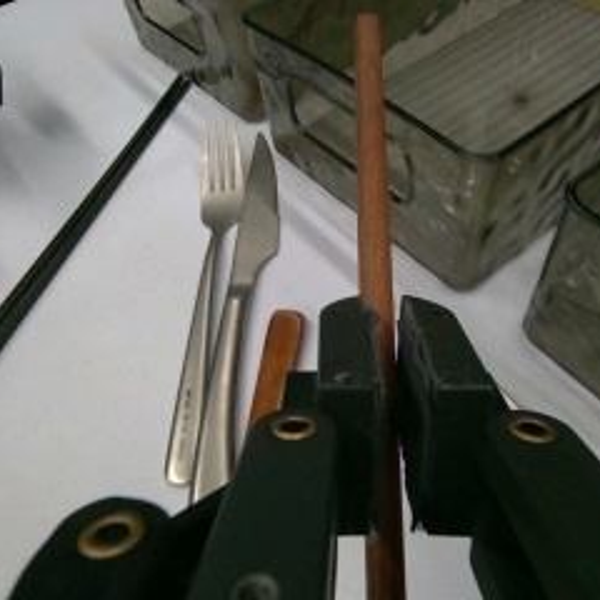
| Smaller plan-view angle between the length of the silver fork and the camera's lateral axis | 88 degrees |
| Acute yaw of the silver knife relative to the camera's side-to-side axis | 86 degrees |
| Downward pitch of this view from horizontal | 53 degrees |
